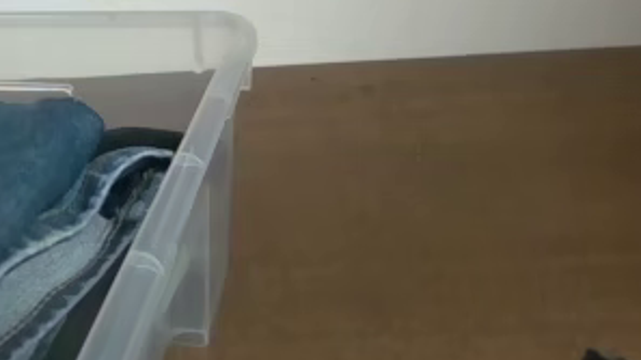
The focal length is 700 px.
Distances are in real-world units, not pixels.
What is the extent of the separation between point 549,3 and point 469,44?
0.070 meters

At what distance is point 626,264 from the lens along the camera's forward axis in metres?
0.411

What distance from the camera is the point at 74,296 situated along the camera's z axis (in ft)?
0.720

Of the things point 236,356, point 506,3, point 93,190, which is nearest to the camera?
point 93,190

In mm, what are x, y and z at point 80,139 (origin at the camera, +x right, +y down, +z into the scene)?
(-86, -14, 241)

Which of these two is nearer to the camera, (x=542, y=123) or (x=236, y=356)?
(x=236, y=356)

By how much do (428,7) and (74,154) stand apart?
439mm

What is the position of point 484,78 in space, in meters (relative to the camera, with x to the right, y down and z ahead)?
(0.132, -0.085, 0.614)

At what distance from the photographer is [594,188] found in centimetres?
47.5

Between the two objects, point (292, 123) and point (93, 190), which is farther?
point (292, 123)

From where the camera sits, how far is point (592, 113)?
0.563m

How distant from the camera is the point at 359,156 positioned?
0.501 m

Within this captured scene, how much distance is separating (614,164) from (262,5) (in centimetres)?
29.0

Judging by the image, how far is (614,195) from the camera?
1.539 feet

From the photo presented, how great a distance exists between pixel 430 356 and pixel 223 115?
0.534 ft

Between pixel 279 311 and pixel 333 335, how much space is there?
0.101 ft

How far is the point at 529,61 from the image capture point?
0.646 m

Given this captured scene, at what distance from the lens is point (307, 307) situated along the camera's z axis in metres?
0.368

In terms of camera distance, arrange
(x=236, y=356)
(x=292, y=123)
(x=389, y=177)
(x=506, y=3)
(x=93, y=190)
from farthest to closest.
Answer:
(x=506, y=3)
(x=292, y=123)
(x=389, y=177)
(x=236, y=356)
(x=93, y=190)

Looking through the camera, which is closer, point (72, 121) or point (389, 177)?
point (72, 121)

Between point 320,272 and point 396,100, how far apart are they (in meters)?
0.224

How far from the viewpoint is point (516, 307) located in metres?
0.378

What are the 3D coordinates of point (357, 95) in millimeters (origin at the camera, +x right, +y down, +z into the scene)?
(27, -68, 582)
